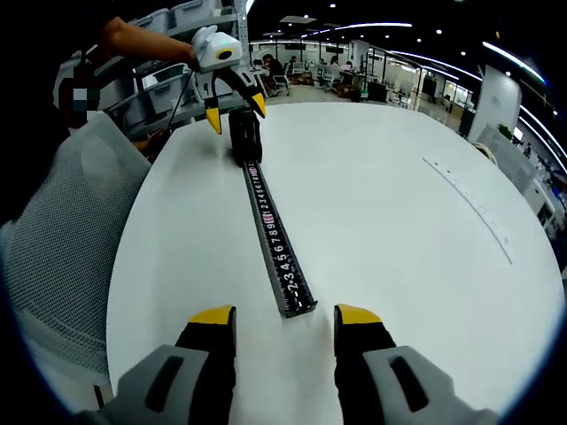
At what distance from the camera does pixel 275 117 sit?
459mm

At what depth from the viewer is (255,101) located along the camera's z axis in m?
0.270

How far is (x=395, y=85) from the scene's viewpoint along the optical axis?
12.062ft

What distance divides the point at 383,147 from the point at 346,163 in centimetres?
13.0

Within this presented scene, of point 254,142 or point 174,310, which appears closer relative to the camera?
point 174,310

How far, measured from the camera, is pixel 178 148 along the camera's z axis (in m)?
0.375

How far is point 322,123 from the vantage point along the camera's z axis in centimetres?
41.9

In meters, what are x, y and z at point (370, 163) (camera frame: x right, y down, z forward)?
(0.145, -0.095, 0.290)

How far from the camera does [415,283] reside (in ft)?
0.482

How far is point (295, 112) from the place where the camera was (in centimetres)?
48.7

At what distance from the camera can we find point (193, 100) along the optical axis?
39.66 inches

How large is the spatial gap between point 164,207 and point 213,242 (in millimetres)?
115

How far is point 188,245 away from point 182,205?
7.5 cm

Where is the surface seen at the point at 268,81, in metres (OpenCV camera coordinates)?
(-0.404, -3.109, 3.390)

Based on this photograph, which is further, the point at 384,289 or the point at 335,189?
the point at 335,189

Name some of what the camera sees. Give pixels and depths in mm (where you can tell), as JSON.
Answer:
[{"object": "mesh chair", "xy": [61, 248]}, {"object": "case", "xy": [244, 135], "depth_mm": 256}, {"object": "strip", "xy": [467, 204]}]

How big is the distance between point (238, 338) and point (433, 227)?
257 millimetres

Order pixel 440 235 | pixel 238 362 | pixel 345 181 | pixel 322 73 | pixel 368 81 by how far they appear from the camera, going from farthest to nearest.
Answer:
pixel 322 73 > pixel 368 81 > pixel 345 181 > pixel 440 235 > pixel 238 362
